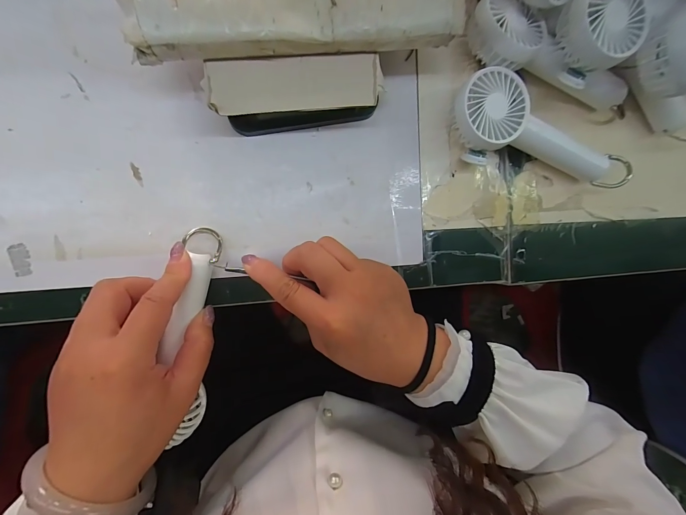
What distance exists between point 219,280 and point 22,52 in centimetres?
21.1

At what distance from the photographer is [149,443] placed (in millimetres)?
182

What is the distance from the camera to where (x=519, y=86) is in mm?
234

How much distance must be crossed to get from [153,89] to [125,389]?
0.210 m

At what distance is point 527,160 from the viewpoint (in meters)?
0.273

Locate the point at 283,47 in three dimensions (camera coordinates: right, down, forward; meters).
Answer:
(-0.039, -0.137, 0.201)

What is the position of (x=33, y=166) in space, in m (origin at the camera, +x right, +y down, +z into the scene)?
(-0.226, -0.066, 0.224)

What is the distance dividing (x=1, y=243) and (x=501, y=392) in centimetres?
38.5

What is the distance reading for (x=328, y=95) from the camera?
8.61 inches

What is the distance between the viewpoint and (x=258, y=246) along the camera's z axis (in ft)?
0.806

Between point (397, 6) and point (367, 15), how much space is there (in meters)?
0.020

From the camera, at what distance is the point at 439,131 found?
0.261m

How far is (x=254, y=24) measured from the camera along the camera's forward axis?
0.619 feet

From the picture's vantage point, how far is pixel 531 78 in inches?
10.61

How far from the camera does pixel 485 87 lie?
230 millimetres

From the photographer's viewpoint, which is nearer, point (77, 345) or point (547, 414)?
point (77, 345)

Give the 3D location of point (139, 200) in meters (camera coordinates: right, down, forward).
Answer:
(-0.155, -0.043, 0.234)

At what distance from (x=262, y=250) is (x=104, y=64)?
0.178 meters

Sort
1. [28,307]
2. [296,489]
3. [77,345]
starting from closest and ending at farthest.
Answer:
[77,345] → [296,489] → [28,307]

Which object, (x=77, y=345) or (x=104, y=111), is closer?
(x=77, y=345)

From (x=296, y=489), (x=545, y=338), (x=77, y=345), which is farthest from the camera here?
(x=545, y=338)

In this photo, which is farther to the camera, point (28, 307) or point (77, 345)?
point (28, 307)

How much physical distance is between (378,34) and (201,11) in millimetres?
110
